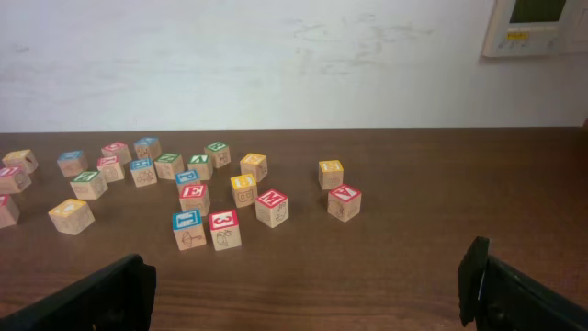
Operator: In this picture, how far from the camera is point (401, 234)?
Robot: I'd estimate 346 millimetres.
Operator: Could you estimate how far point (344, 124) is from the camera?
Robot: Looks like 624 millimetres.
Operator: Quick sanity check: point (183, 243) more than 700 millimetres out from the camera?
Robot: No.
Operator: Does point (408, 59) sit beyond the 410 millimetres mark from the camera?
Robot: Yes.
